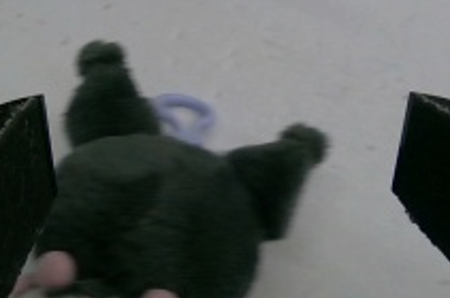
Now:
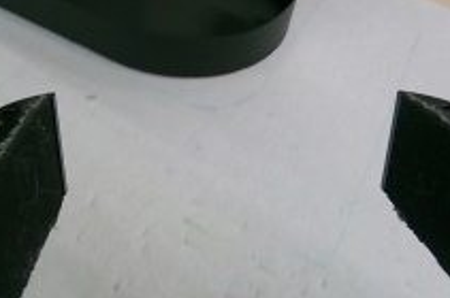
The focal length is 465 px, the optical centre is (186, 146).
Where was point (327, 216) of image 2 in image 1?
[391, 30]
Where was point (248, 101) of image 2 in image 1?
out of view
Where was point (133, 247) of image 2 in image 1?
[225, 65]
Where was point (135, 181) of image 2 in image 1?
[213, 17]
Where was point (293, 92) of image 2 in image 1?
out of view
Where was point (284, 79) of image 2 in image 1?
out of view
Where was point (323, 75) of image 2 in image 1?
out of view
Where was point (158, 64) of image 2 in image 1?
out of view
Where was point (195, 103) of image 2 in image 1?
out of view
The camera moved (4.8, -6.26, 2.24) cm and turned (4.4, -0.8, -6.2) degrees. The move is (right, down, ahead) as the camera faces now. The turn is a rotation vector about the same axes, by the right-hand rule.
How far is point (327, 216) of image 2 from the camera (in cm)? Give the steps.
In image 1: (391, 30)
Lens distortion: small
With the camera's turn undone = (391, 30) rotated by (-4.4, 0.8, 6.2) degrees = (405, 89)
Disparity in y = 89 - 216 = -127 px
Pixels from centre = 89 - 146 = -57 px
Depth = (focal length × move down - pixels from centre × move ahead) / disparity = (465 × (-6.26) - (-57) × 2.24) / (-127) = (-2910.9 - (-127.68)) / (-127) = -2783.22 / (-127) = 21.9 cm
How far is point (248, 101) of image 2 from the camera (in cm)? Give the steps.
In image 1: out of view, so can't triangulate
Depth by eye ≈ 26.2 cm
